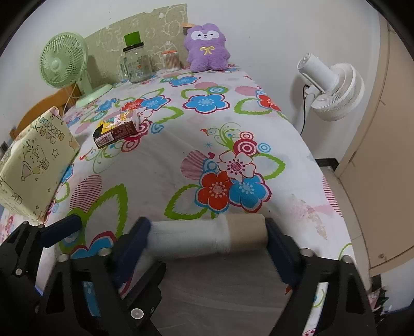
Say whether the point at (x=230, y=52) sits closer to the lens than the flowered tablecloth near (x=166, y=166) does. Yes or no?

no

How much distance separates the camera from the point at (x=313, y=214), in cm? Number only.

11.7

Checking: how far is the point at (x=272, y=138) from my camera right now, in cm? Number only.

18.3

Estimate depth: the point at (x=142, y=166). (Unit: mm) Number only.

173

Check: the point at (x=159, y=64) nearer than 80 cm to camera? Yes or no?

yes

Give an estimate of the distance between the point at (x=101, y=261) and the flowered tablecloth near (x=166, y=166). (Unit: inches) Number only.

4.9

